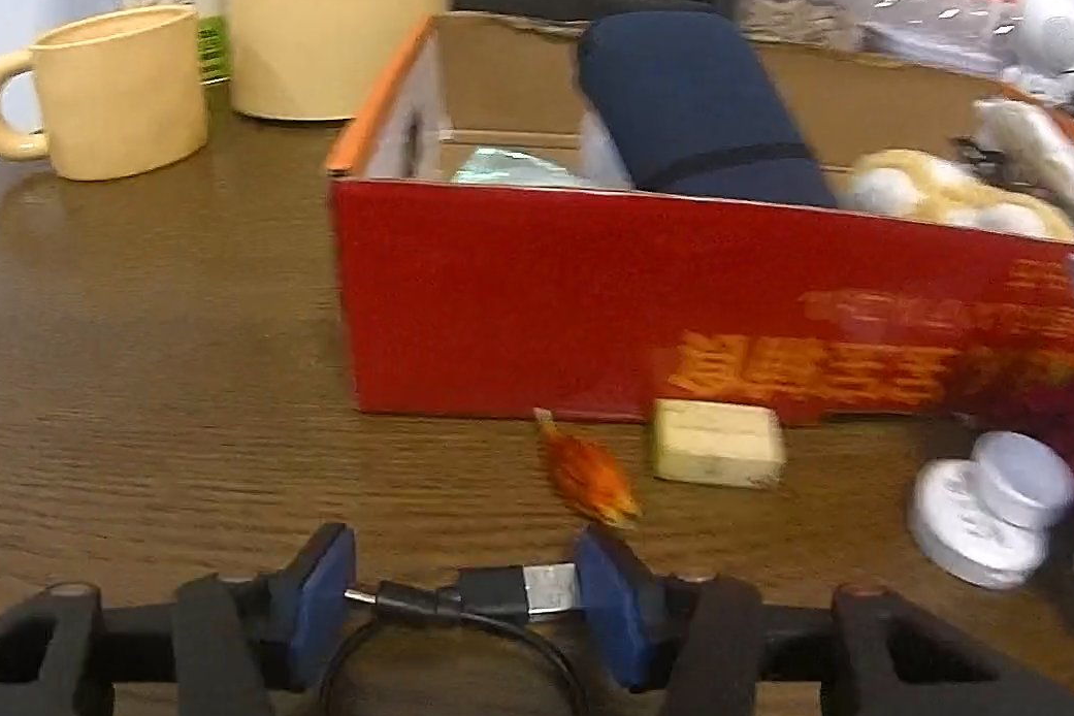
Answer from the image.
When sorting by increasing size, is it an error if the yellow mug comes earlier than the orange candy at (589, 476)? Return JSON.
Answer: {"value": "yes"}
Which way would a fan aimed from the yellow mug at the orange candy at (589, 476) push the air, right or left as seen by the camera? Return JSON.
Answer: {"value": "right"}
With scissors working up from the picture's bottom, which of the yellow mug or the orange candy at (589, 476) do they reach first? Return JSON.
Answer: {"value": "the orange candy"}
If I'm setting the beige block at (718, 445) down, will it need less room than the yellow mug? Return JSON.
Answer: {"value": "yes"}
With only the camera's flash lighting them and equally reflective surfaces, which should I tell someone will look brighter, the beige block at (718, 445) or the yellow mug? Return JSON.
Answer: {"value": "the beige block"}
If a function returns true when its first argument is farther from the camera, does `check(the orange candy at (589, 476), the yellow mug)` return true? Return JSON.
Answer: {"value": "no"}
